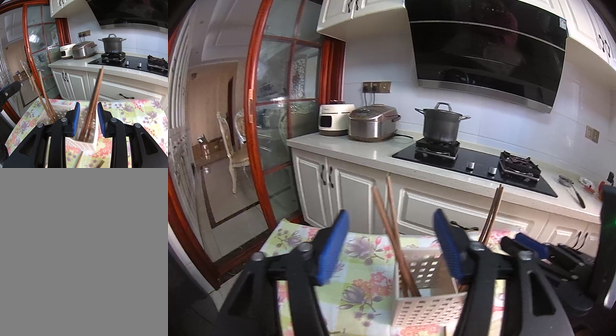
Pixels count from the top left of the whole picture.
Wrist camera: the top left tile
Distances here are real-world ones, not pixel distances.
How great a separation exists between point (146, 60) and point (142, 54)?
8.25 inches

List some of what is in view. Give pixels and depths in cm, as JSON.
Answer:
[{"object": "holder", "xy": [86, 143], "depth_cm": 14.7}]

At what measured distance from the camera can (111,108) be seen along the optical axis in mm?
347

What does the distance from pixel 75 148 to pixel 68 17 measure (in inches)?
70.30

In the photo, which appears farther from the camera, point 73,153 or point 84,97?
point 84,97

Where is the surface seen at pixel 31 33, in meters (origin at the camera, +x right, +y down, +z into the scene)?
(-0.870, -0.834, 0.904)

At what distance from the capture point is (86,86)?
0.82m

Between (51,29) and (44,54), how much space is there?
0.51 m

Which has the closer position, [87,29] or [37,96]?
[87,29]

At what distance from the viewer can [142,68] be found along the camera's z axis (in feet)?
1.48

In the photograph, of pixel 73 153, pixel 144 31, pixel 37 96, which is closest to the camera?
pixel 73 153

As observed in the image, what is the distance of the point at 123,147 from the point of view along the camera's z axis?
4.0cm

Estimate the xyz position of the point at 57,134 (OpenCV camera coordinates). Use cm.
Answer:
(-2.4, 4.4, 5.7)

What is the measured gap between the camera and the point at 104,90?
26.95 inches

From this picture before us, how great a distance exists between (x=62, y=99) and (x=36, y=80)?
26.28 inches

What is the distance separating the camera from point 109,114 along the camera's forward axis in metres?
0.09

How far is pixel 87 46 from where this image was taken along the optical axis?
914 mm

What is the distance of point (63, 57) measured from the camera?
1.16m
